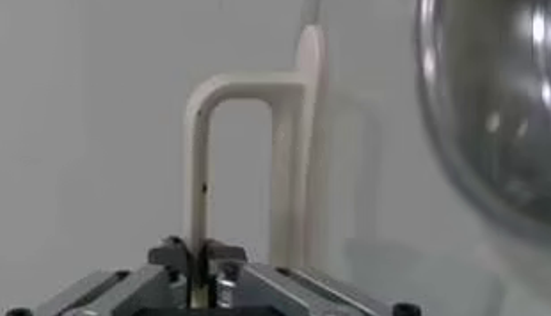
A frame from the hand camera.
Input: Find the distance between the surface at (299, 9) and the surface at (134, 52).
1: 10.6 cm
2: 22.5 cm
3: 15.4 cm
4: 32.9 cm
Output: 3
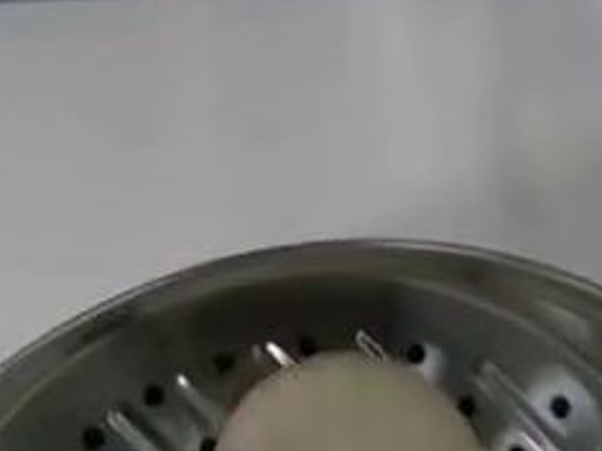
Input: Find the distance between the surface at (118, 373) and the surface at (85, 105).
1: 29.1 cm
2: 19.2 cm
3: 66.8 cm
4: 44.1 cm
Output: 2
